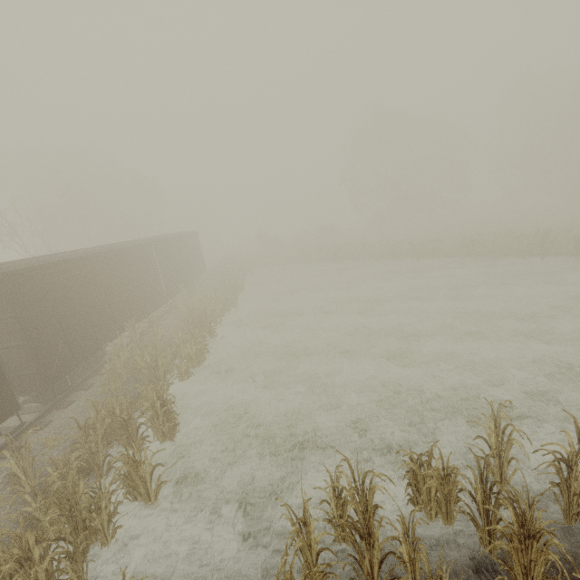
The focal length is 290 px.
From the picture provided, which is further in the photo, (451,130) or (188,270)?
(451,130)

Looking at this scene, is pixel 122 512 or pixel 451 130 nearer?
pixel 122 512

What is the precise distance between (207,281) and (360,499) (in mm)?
25151

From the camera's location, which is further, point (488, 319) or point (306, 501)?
point (488, 319)

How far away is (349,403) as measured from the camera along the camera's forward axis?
938cm

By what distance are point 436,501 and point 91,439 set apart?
817 cm

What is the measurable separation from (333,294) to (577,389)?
1386 cm

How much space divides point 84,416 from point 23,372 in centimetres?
225

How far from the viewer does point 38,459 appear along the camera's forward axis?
25.7 feet

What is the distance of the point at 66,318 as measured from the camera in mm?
9992

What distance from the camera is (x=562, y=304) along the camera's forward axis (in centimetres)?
1360

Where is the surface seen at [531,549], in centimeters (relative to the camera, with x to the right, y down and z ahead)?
(311, 334, 373)

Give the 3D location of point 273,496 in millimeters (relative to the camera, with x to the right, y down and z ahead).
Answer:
(-378, 4652, 6543)

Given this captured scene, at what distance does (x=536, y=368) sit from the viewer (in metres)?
9.54

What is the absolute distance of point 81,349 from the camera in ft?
34.2

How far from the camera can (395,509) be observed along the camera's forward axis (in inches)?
228

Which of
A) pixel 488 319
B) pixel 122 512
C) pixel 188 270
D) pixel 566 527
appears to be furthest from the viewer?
pixel 188 270

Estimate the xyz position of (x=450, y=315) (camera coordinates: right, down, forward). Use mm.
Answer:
(8112, 1303, 14625)

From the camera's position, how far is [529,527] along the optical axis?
371cm

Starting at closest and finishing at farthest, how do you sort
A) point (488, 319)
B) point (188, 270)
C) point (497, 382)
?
point (497, 382), point (488, 319), point (188, 270)

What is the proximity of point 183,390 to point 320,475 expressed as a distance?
701 cm
